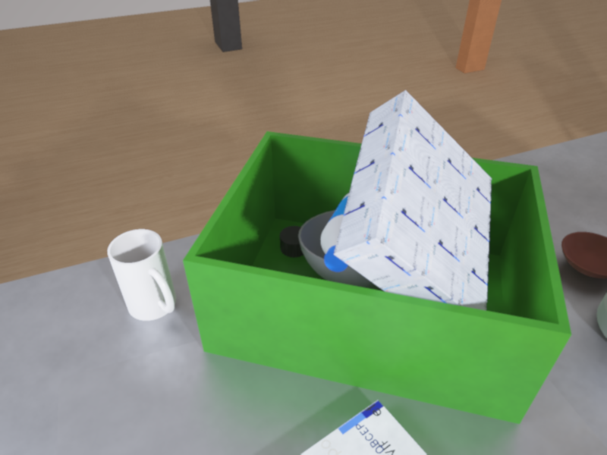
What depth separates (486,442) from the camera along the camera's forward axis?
1.789ft

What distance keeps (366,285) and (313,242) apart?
0.440ft

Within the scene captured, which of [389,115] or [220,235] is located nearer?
[389,115]

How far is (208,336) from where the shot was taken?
0.614 m

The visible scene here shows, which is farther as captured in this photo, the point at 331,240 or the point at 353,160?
the point at 353,160

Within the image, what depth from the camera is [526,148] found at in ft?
8.276

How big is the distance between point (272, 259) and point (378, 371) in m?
0.273

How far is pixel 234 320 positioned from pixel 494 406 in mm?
319

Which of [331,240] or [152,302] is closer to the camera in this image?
[331,240]

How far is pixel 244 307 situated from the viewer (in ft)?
1.823

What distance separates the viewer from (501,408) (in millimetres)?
551

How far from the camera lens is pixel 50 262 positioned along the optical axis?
73.83 inches

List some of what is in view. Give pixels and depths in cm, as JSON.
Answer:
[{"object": "mug", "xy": [143, 274], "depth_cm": 62.4}, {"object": "bowl", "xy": [586, 253], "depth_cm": 77.7}, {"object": "box", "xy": [417, 210], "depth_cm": 48.7}, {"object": "cap", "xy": [290, 242], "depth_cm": 75.9}]

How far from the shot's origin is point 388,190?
464 millimetres

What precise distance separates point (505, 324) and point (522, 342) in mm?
30

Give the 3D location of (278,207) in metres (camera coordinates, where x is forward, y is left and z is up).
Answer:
(0.832, 0.043, 0.035)

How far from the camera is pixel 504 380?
1.702ft

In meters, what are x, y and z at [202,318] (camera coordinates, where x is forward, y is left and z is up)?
(0.591, 0.125, -0.112)
